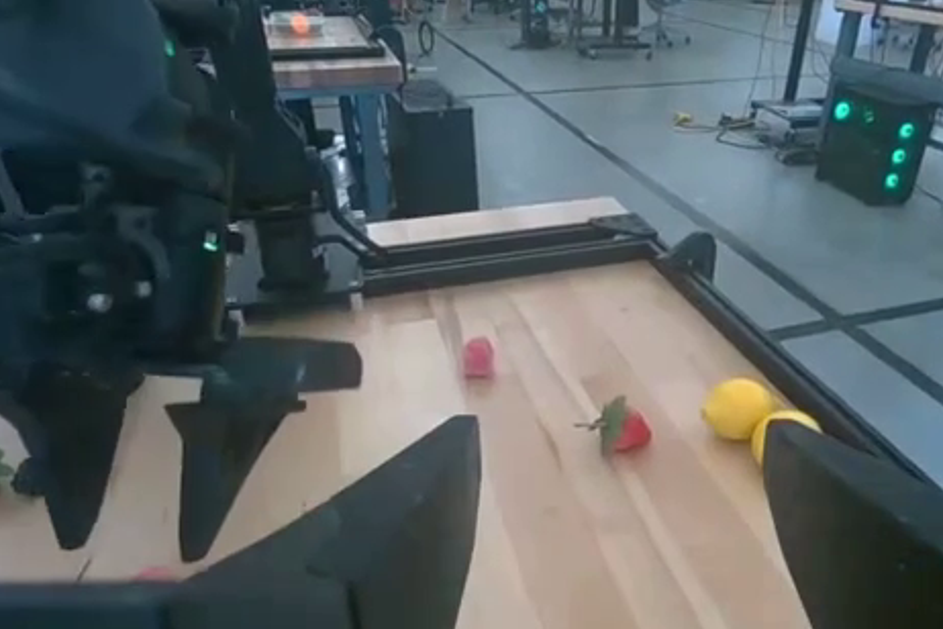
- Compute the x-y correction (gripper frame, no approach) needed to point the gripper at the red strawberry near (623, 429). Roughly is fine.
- 1 in right, 6 in down
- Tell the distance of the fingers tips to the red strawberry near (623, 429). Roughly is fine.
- 14 in
